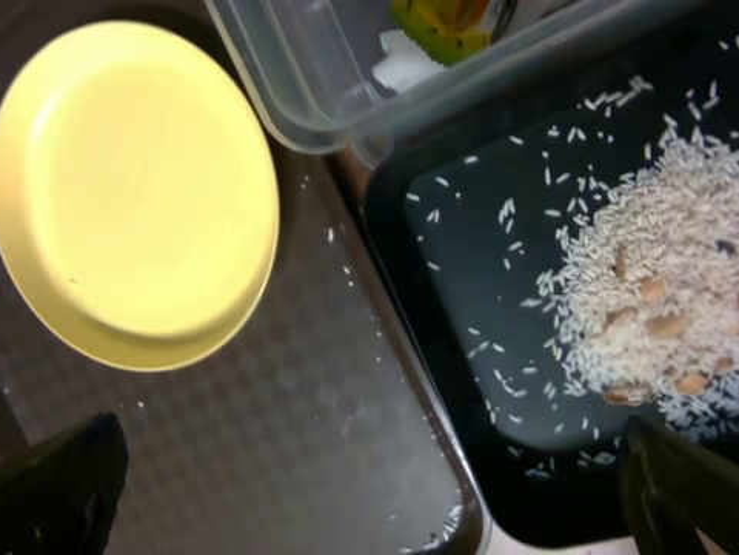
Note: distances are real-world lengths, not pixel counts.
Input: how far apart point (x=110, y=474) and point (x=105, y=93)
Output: 25.3 cm
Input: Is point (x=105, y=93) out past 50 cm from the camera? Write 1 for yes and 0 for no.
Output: 0
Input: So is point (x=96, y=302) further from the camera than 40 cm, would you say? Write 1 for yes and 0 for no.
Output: 0
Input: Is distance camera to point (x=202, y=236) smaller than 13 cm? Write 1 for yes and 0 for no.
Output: 0
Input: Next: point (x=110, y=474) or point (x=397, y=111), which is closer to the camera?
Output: Point (x=110, y=474)
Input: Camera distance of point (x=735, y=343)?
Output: 21.9 cm
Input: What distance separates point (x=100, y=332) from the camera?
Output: 30.0 cm
